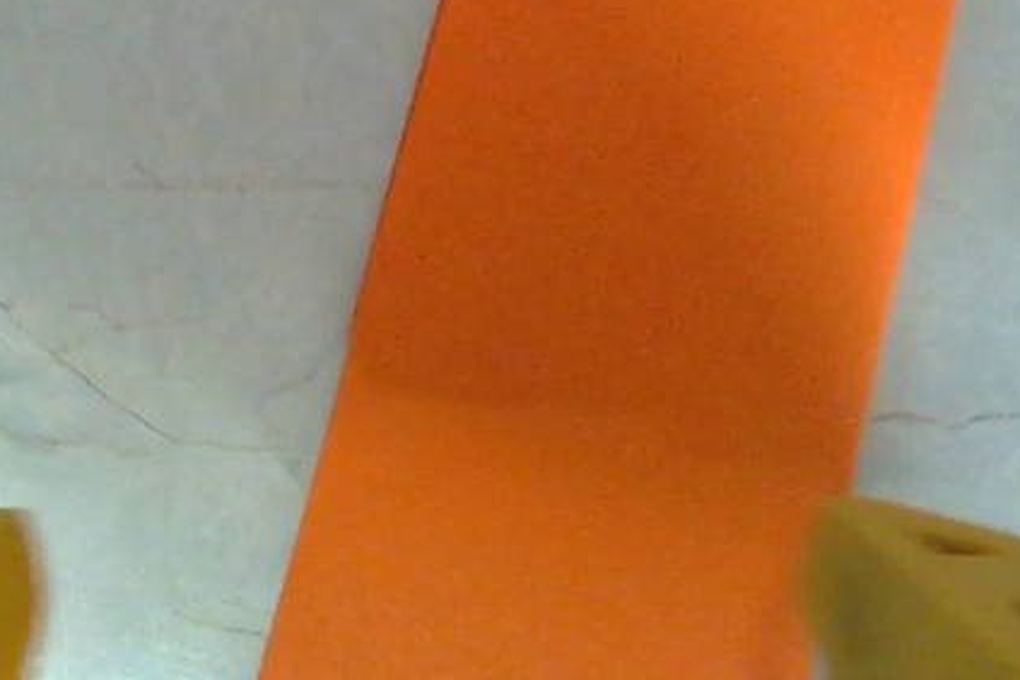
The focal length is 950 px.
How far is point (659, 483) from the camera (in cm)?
17.5
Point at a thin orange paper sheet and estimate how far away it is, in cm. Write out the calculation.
Position in the image: (620, 312)
Edge pixels: (358, 306), (863, 416)
Apparent span = sqrt((863 - 358)^2 + (416 - 306)^2) = 517 px
Real span ≈ 9.6 cm
Distance = focal length * real span / apparent span = 950 * 9.6 / 517 = 17.6 cm
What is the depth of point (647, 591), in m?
0.173
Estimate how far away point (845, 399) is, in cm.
17.4
